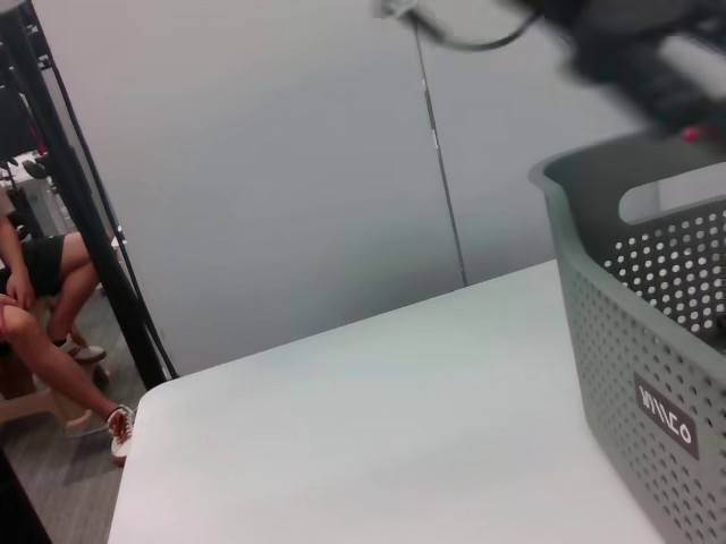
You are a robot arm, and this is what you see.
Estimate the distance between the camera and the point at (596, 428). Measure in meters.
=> 0.453
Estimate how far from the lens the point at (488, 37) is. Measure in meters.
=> 0.738
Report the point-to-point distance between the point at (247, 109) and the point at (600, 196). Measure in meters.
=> 0.425
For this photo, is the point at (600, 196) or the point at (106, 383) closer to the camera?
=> point at (600, 196)
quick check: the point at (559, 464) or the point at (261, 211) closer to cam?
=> point at (559, 464)
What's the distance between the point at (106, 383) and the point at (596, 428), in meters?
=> 2.205
